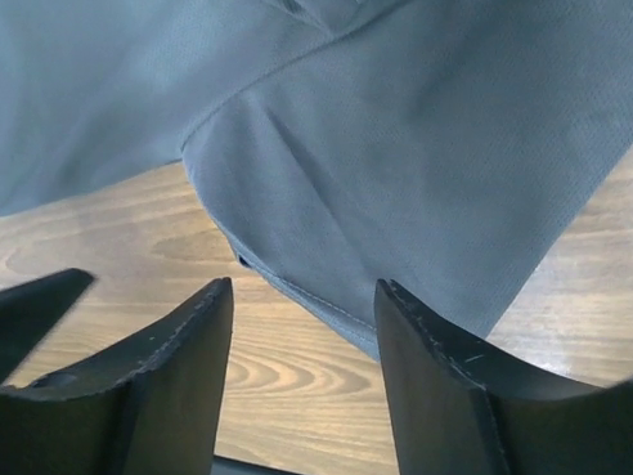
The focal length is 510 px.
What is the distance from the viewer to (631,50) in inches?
5.88

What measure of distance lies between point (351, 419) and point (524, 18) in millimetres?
199

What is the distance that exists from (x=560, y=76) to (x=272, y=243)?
12.3 cm

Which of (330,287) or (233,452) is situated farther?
(233,452)

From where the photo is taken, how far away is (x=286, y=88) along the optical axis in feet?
0.66

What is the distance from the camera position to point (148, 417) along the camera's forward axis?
0.235ft

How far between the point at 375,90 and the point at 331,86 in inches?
0.68

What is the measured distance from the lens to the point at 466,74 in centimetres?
17.2

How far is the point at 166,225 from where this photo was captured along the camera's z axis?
0.27 meters

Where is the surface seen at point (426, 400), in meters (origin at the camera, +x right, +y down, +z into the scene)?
(0.018, 0.027, 0.085)

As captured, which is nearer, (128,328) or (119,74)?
(119,74)

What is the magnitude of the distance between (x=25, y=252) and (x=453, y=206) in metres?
0.29

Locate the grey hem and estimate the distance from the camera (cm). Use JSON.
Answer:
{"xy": [311, 298], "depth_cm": 22.0}

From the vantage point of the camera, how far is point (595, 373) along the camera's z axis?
7.83 inches

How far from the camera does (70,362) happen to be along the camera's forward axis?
37.0 cm

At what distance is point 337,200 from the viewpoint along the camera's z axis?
20.8 centimetres

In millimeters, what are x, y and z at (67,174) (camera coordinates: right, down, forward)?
(-144, -36, 283)
